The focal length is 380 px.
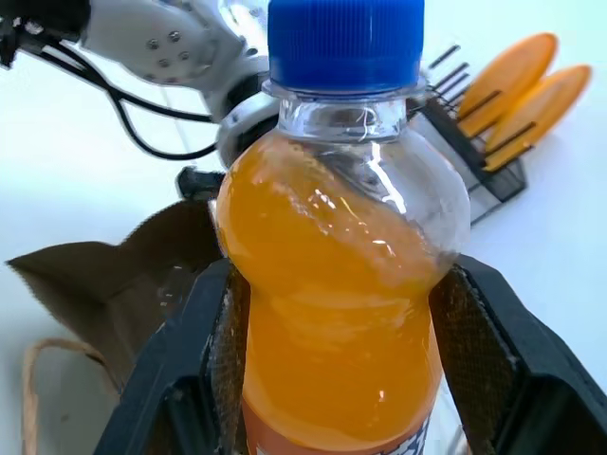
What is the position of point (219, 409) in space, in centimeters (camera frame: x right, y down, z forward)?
(-1.4, 3.2, 6.6)

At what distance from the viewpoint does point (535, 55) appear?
22.29 inches

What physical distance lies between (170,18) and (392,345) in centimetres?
22.0

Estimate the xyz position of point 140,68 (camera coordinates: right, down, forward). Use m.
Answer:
(-0.099, -0.101, 0.233)

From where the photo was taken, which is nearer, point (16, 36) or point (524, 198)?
point (16, 36)

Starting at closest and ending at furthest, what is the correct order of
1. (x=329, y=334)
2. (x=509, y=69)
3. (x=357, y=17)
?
(x=357, y=17)
(x=329, y=334)
(x=509, y=69)

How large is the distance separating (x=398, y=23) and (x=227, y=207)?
0.049 m

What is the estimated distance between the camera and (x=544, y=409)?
60 mm

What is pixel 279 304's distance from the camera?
83 mm

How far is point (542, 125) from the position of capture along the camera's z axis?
54.7 centimetres

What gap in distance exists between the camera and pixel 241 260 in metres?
0.081

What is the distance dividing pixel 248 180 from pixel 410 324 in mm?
48

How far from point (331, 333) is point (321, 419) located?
25mm

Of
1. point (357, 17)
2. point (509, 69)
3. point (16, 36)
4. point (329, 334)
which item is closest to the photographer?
point (357, 17)

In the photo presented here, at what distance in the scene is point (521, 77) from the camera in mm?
574

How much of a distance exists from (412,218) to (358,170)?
15mm

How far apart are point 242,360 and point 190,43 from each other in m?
0.207

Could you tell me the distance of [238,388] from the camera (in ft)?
0.269

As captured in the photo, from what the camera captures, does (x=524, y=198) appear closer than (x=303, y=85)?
No

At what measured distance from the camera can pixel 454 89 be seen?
0.681 m

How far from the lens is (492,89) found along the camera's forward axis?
1.962ft

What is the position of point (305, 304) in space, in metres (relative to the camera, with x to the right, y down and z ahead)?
(0.002, 0.016, 0.080)
